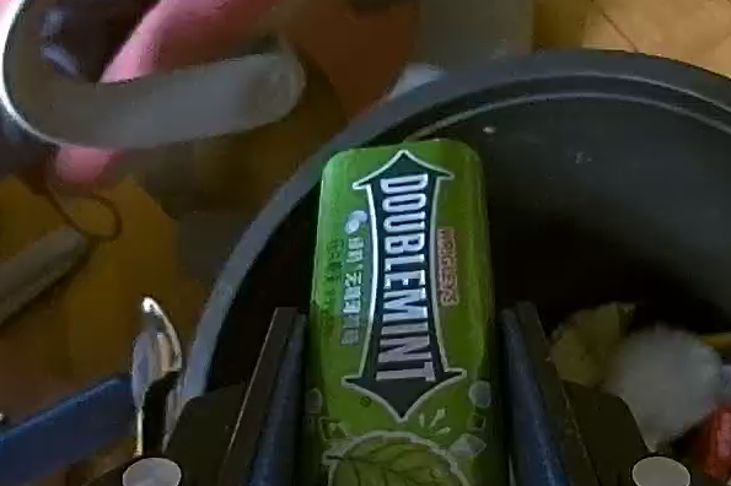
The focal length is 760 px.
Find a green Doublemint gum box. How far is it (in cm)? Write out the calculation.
Location: (401, 355)
Edge pixels: (307, 383), (496, 371)
Size in the image = √((496 − 307)² + (383 − 371)²) = 189 px
Actual size ≈ 2.8 cm
Distance = focal length × actual size / size in the image = 760 × 2.8 / 189 = 11.3 cm
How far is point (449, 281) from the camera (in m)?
0.123
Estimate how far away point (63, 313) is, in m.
1.120
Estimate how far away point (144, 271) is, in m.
1.070
